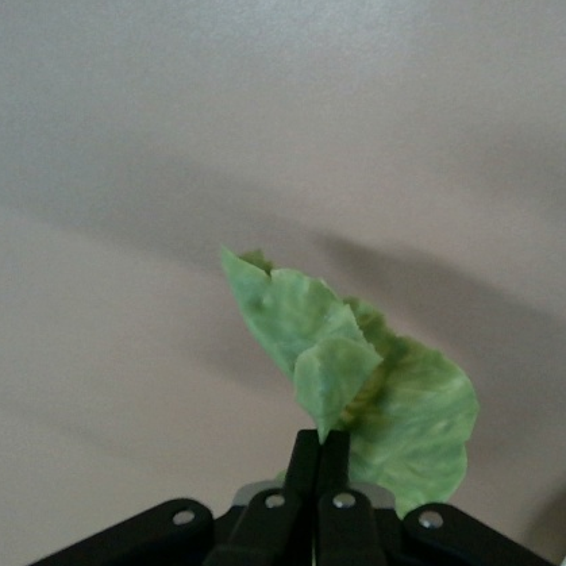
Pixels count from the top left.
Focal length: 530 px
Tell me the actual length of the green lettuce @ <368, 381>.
Best guess, 9.4 cm.

